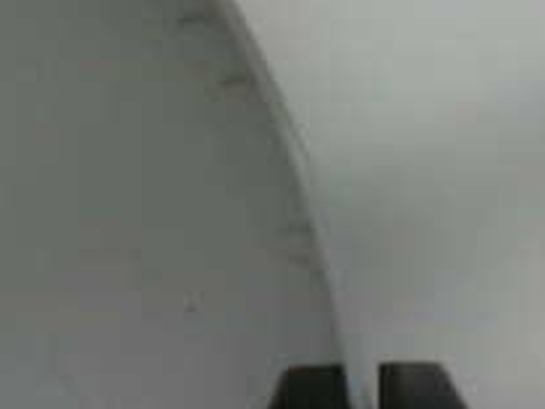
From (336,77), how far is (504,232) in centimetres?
4.2

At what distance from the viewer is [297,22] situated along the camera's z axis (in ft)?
0.72

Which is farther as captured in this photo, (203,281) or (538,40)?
(538,40)

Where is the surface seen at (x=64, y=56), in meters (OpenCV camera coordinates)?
(-0.025, -0.018, 0.143)

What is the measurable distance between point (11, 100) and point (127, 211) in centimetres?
1.9

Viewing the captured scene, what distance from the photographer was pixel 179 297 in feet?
0.47

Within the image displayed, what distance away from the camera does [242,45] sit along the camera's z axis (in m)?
0.22

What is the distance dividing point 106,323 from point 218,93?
8.6 cm

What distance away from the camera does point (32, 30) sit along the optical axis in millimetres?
143

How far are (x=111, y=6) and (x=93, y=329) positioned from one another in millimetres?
39

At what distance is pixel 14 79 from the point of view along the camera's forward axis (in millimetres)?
144

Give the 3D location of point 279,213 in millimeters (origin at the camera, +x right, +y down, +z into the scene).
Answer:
(1, 2, 212)

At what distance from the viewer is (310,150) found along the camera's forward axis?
0.718 feet

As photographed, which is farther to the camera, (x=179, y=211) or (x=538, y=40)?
(x=538, y=40)

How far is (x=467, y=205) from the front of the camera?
21.7 centimetres

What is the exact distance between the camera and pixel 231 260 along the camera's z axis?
0.466 ft

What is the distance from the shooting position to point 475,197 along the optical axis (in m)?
0.22

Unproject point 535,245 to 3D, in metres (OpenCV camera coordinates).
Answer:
(0.048, 0.007, 0.215)

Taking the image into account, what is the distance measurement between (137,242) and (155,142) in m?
0.01

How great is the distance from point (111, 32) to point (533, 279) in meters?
0.10
